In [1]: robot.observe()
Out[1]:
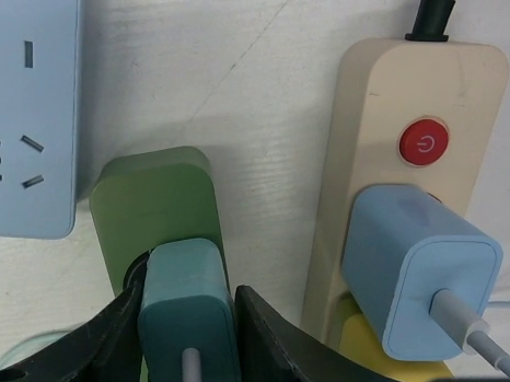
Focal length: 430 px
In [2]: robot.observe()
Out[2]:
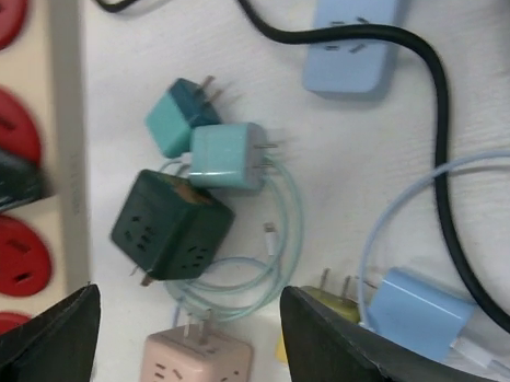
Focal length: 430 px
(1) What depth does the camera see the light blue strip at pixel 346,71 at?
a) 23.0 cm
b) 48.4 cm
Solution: a
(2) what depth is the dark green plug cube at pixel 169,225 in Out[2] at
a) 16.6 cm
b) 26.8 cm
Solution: b
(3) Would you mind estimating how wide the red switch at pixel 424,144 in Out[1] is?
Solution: 1.6 cm.
